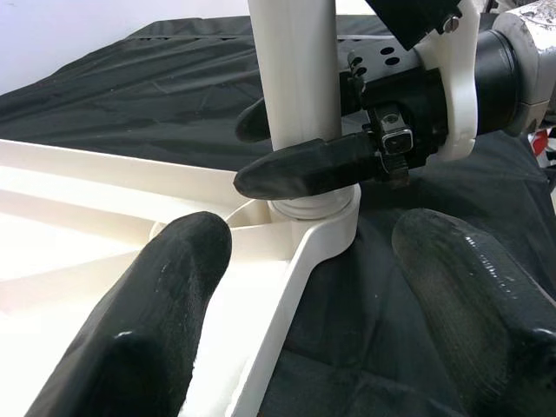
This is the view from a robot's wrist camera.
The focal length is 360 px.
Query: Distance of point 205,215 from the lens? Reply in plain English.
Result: The range from the camera to point 205,215 is 3.9 inches.
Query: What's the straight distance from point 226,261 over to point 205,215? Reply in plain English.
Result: distance from point 226,261 to point 205,215 is roughly 0.6 inches
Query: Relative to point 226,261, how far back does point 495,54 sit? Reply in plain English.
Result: Point 495,54 is farther from the camera than point 226,261 by 1.9 inches.
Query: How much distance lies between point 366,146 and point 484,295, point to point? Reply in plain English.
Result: The estimated distance from point 484,295 to point 366,146 is 3.9 inches.
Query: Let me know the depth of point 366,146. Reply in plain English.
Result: The z-distance from the camera to point 366,146 is 6.0 inches.
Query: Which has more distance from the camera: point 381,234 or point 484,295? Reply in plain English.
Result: As for point 484,295 and point 381,234, the farther away is point 381,234.
